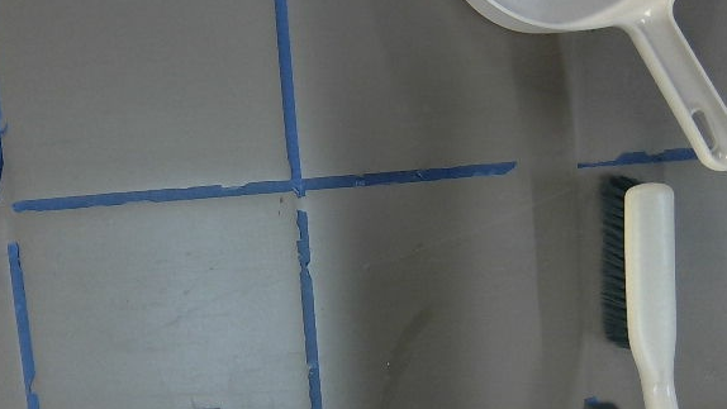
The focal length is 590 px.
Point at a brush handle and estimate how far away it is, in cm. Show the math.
Location: (649, 201)
Opposite edges: (628, 330), (676, 327)
Size in pixels = sqrt((676 - 628)^2 + (330 - 327)^2) = 48 px
Real size: about 4.0 cm
Distance from the camera = focal length * real size / size in pixels = 590 * 4.0 / 48 = 49.2 cm
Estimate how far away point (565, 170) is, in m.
0.50
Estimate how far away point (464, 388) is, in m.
0.51
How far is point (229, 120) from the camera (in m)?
0.48
